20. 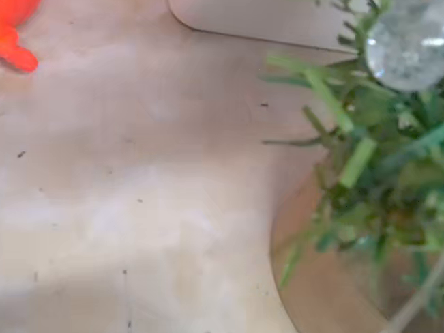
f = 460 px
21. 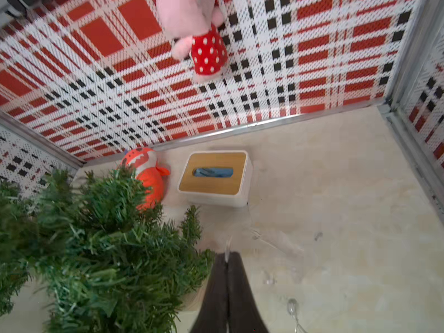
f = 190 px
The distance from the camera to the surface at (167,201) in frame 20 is 225 mm.
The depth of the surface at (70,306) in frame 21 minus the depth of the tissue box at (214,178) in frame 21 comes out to -285 mm.
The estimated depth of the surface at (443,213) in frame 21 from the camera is 335 mm.
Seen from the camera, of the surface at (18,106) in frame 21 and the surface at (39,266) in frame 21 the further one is the surface at (18,106) in frame 21.
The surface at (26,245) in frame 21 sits 169 mm from the camera.
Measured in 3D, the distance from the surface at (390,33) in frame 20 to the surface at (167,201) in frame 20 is 151 mm.
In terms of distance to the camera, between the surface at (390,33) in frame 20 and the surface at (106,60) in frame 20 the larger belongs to the surface at (106,60) in frame 20.
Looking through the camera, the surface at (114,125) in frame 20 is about 237 mm away.
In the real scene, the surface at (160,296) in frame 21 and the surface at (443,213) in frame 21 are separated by 495 mm, point to point.
